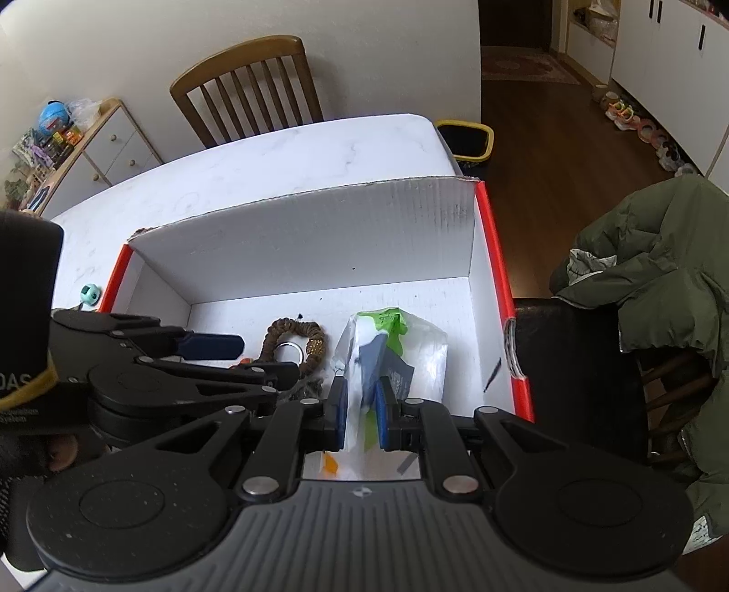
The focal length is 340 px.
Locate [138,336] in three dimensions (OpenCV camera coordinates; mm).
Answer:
(-124, 18, 161)

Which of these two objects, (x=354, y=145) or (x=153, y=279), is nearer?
(x=153, y=279)

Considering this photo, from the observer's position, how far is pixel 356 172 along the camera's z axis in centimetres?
37.1

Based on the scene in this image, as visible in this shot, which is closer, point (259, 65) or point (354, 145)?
point (354, 145)

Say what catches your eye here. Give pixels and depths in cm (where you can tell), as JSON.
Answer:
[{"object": "wooden chair", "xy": [255, 87], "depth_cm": 88.4}, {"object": "clear plastic bag", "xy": [401, 346]}, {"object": "olive jacket", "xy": [660, 260]}, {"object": "bracelet", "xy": [292, 335]}, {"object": "yellow-rimmed bin", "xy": [467, 139], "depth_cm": 110.5}, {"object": "box", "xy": [319, 237], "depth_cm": 24.1}]

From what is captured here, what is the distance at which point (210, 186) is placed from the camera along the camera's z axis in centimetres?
42.4

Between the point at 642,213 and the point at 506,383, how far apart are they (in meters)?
0.454

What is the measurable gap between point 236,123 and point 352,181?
0.868m

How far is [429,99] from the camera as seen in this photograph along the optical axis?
1.041 metres

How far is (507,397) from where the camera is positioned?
0.146m

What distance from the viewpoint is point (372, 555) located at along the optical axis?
0.040 metres

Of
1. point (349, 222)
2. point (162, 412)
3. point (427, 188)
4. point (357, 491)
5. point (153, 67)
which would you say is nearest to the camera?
point (357, 491)

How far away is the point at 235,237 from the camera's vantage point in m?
0.240

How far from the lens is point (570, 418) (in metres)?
0.467

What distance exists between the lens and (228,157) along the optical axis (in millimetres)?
451

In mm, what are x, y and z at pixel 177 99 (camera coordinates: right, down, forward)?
(-580, -643, 821)

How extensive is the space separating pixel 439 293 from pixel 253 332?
0.543 feet

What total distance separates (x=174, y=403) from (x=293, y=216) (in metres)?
0.153
